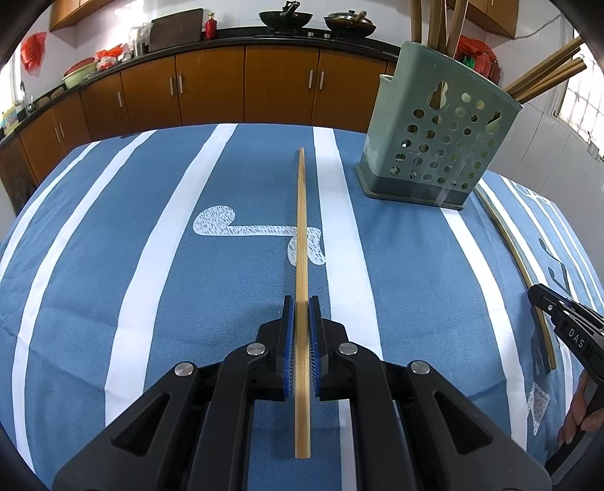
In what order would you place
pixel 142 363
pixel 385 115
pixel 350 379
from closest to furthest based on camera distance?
pixel 350 379
pixel 142 363
pixel 385 115

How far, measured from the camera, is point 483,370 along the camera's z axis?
10.5cm

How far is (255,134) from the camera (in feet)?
0.870

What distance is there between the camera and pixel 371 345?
119mm

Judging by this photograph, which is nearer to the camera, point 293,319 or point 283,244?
point 293,319

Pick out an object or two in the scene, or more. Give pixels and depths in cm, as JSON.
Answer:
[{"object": "green perforated utensil holder", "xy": [433, 143], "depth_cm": 15.9}, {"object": "wooden chopstick", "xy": [302, 226], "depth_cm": 16.3}]

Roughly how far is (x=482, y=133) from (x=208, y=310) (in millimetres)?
255

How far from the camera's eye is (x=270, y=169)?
0.217 m

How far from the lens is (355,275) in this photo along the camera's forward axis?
0.149m

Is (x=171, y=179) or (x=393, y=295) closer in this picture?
(x=393, y=295)

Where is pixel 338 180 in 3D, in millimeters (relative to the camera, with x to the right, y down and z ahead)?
(36, -62, 216)

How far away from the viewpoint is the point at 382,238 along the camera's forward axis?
0.569 ft

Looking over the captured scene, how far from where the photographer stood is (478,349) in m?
0.116

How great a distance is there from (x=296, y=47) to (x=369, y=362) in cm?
129.0

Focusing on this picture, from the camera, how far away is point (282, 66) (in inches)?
36.60

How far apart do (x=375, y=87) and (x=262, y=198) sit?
1.275 m

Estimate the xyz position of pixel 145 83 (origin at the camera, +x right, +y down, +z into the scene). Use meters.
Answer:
(-0.863, -0.898, 0.839)

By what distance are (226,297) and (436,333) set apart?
134 mm
